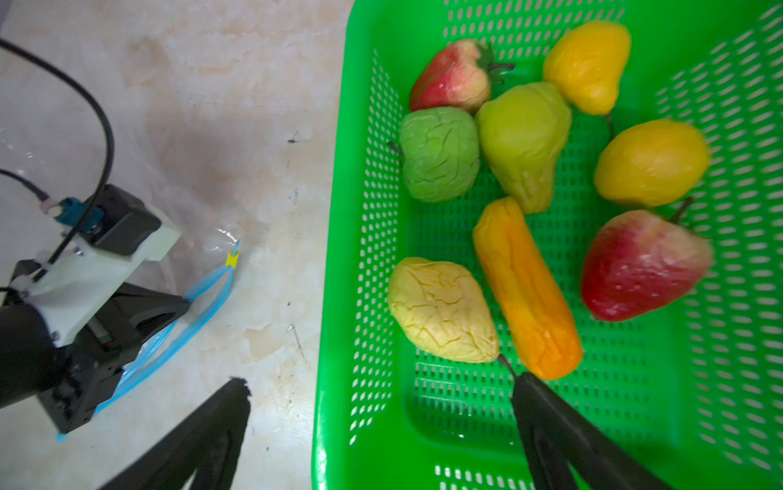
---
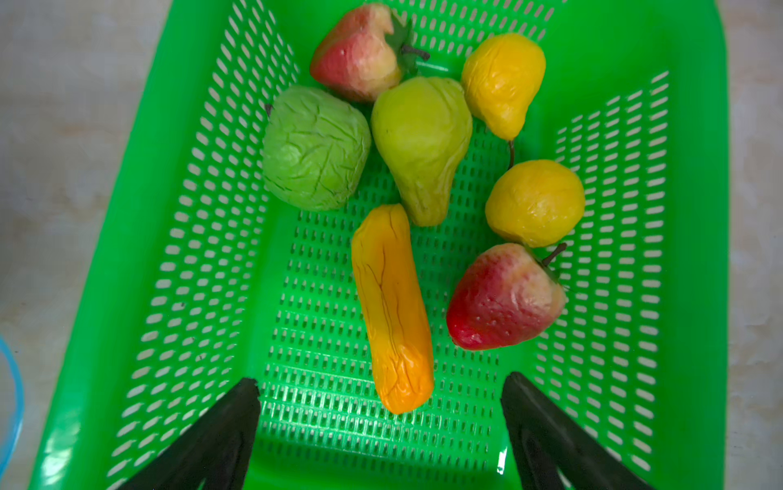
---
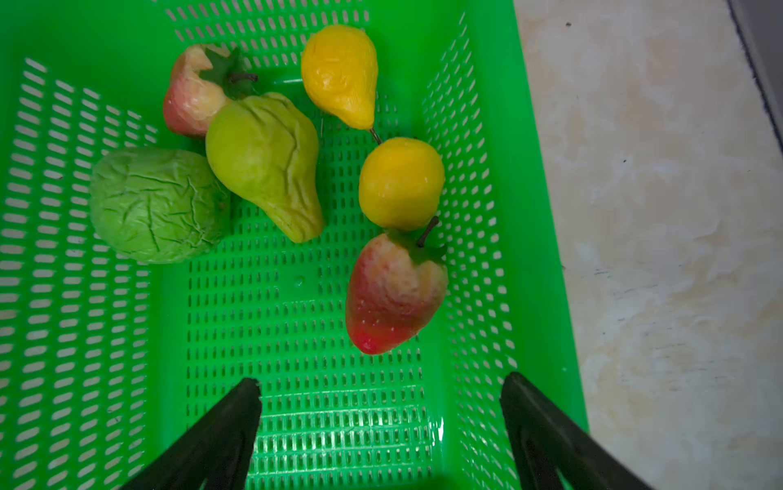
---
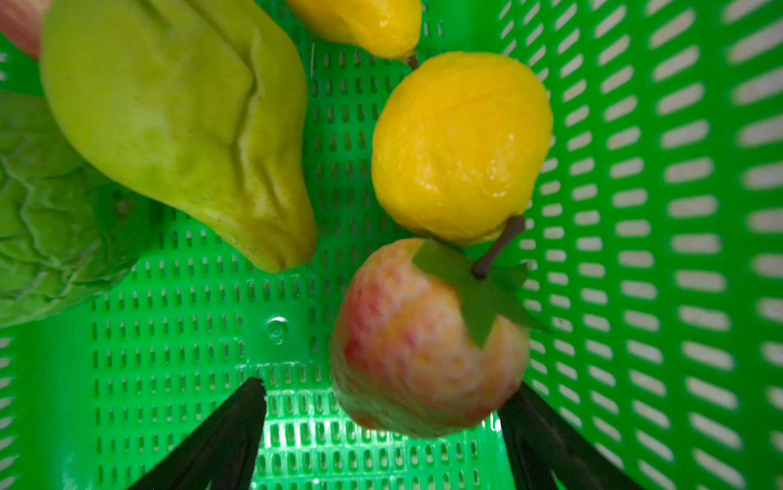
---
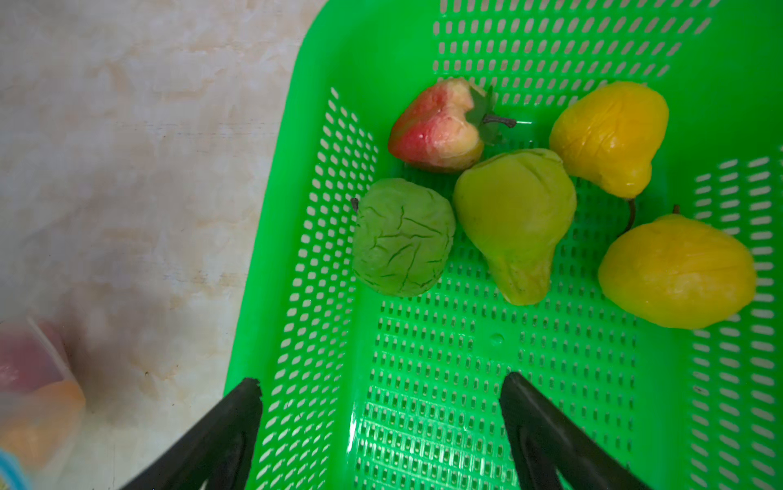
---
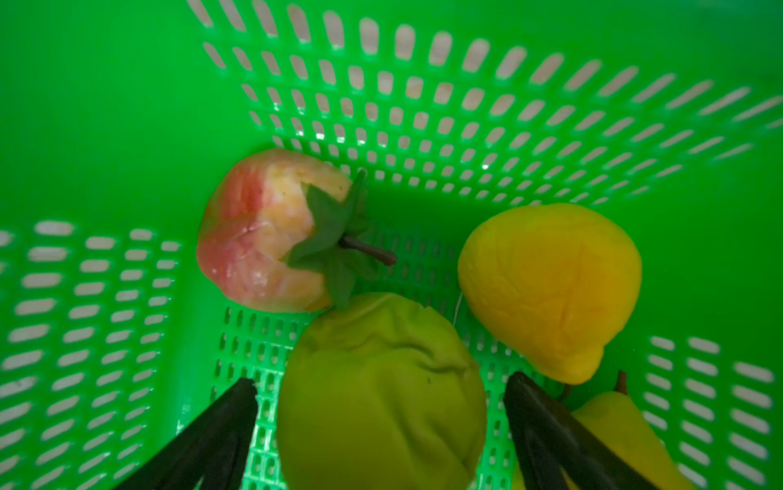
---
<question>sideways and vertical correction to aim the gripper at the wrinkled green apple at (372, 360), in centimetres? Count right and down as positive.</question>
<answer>(-0.1, -2.4)</answer>
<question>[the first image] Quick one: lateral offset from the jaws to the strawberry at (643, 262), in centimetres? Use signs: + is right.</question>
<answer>16.5</answer>
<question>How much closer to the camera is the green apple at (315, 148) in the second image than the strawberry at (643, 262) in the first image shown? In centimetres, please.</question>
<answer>2.6</answer>
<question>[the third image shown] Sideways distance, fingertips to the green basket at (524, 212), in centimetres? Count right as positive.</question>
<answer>6.0</answer>
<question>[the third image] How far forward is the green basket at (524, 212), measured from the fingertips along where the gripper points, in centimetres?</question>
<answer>4.1</answer>
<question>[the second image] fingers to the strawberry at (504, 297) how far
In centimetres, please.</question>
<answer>10.2</answer>
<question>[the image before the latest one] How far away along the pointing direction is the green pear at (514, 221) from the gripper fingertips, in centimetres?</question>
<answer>6.7</answer>
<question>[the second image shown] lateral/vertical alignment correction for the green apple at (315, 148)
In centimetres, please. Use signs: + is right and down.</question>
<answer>(-3.2, -5.9)</answer>
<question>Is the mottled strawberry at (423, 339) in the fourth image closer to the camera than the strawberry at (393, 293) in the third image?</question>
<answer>Yes.</answer>
